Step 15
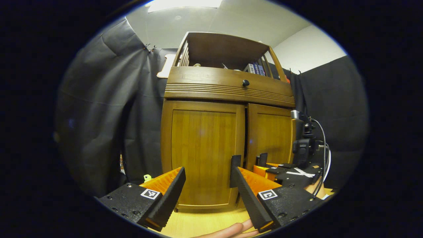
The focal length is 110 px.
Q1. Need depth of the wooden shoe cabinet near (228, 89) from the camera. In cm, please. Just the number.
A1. 33.8

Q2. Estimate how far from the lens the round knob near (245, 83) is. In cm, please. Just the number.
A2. 33.5

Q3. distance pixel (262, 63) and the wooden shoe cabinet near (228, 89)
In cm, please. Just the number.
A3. 54.3

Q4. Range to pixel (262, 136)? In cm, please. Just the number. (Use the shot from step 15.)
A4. 34.1

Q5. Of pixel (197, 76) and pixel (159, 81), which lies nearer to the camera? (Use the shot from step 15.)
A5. pixel (197, 76)

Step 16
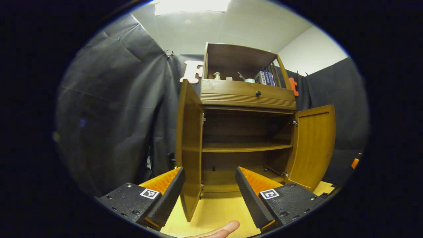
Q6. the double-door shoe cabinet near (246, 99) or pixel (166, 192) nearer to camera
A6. pixel (166, 192)

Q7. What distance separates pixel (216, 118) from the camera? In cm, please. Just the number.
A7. 78.7

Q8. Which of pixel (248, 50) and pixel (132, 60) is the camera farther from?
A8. pixel (248, 50)

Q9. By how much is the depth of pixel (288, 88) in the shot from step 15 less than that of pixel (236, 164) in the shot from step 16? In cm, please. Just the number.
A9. 40.2

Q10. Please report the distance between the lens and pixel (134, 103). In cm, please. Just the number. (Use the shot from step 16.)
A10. 49.8

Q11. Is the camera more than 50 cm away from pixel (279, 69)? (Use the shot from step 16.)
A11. Yes

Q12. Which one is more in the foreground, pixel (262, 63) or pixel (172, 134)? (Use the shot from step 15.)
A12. pixel (172, 134)

